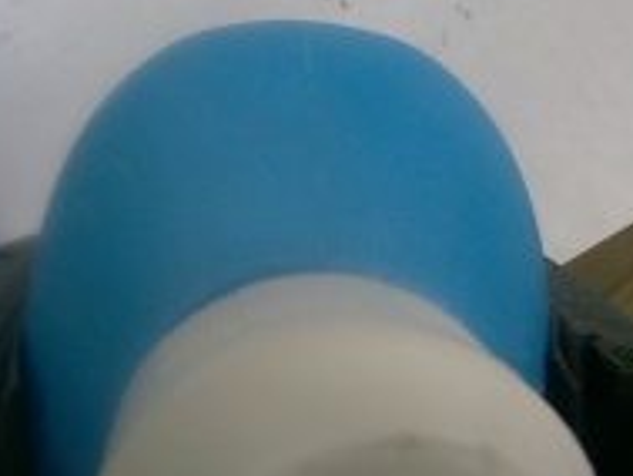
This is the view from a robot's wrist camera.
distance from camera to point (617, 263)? 50.9 centimeters
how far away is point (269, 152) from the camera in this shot 8.2 centimeters
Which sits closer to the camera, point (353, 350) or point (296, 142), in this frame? point (353, 350)
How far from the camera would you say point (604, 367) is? 8.6 centimeters
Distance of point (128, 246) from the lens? 7.9 centimeters
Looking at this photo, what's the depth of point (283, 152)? 8.2 centimeters
